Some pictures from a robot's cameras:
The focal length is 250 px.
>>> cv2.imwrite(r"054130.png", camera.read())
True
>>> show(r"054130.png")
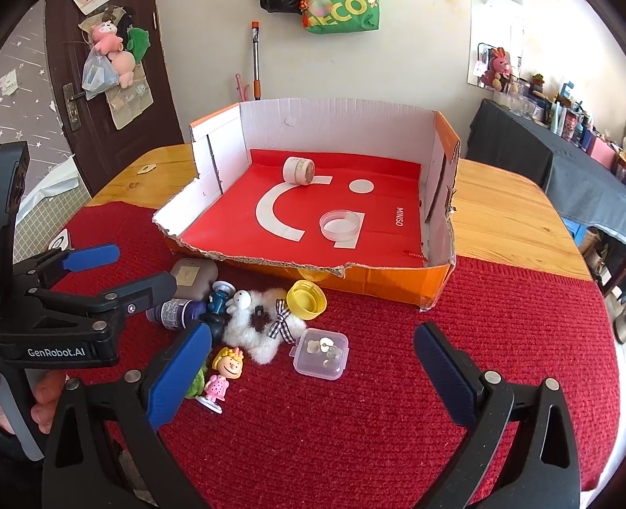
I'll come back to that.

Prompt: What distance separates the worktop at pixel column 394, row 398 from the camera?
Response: 0.143 metres

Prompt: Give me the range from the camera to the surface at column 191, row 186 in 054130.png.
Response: 0.266 metres

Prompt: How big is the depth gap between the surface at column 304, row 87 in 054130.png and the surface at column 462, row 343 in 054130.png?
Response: 0.919 metres

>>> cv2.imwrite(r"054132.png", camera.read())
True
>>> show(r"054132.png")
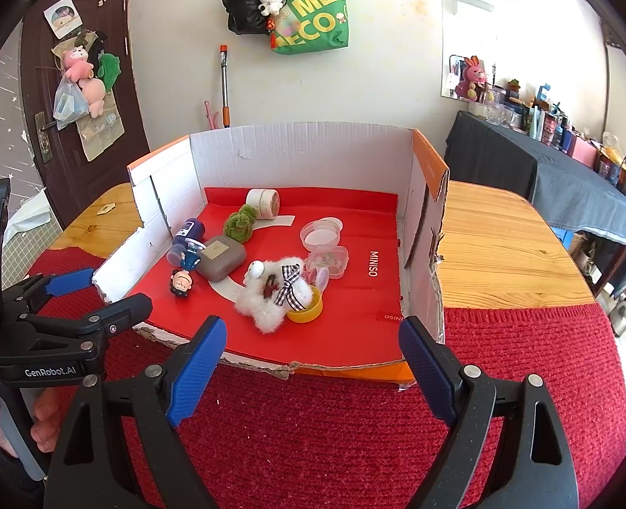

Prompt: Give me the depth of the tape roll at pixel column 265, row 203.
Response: 0.269 metres

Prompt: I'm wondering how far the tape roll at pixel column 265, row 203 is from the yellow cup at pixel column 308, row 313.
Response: 0.146 metres

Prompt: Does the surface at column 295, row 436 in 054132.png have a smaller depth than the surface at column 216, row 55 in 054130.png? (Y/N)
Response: Y

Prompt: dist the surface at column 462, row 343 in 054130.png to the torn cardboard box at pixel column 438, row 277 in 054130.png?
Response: 0.065 metres

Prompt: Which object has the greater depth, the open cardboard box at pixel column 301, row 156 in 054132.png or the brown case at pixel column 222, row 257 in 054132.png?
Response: the open cardboard box

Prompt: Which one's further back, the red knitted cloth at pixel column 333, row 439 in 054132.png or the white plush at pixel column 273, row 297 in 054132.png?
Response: the white plush

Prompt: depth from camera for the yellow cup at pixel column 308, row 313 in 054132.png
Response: 0.174 metres

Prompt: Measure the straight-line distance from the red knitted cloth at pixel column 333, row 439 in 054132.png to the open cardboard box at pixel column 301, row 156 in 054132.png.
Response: 0.270 metres

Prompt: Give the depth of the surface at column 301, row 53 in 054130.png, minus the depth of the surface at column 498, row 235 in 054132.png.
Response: 0.675 metres

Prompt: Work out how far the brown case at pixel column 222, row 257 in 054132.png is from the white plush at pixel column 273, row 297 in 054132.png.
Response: 0.076 metres

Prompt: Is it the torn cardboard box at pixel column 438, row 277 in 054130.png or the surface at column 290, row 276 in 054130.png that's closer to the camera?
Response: the torn cardboard box at pixel column 438, row 277 in 054130.png

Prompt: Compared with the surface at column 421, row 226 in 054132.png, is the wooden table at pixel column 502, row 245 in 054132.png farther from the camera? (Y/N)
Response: Y

